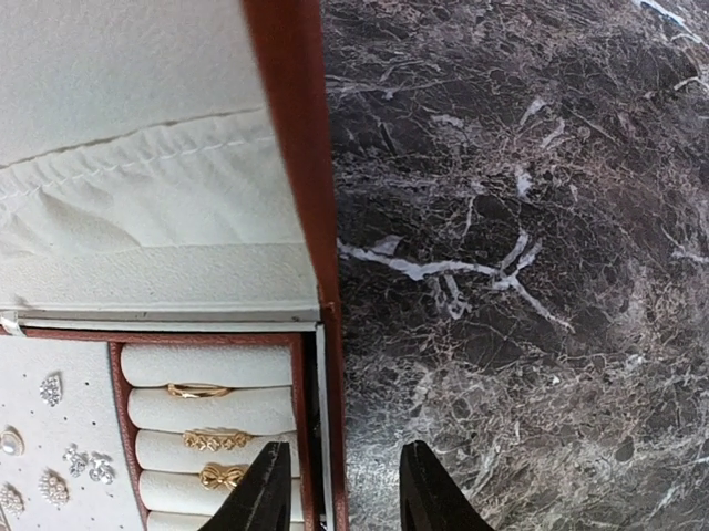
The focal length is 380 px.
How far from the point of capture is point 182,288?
4.13 inches

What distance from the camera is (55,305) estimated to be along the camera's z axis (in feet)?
0.340

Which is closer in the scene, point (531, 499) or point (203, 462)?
point (203, 462)

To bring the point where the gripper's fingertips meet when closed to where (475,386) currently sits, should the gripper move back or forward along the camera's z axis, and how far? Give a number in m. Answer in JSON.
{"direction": "forward", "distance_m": 0.071}

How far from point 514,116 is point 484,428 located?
15.5 centimetres

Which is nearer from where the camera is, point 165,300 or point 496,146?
point 165,300

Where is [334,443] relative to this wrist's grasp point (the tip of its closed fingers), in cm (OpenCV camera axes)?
(-0.3, 0.1, 1.2)

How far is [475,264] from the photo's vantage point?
0.546ft

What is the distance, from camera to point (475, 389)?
16.5cm

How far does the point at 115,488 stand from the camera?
0.101 m

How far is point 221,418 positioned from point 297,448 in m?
0.025

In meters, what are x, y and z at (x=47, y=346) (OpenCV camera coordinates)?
(-0.103, 0.028, 0.102)

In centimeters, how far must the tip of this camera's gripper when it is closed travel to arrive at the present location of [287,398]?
2.5

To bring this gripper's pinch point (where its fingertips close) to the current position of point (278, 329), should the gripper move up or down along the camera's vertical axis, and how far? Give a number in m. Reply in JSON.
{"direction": "up", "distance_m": 0.034}

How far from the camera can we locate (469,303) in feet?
0.544

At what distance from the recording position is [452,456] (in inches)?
6.44

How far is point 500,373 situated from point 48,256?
7.59 inches

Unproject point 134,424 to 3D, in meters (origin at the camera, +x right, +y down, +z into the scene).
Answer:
(-0.068, 0.051, 0.104)

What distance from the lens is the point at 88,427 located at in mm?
102

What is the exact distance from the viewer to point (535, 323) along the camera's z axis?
16.6 centimetres

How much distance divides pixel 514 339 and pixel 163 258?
0.152 m

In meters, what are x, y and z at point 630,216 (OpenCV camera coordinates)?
(0.158, -0.028, 0.167)

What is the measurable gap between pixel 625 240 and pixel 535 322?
7.3 centimetres

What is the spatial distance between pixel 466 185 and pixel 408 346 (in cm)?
7.9
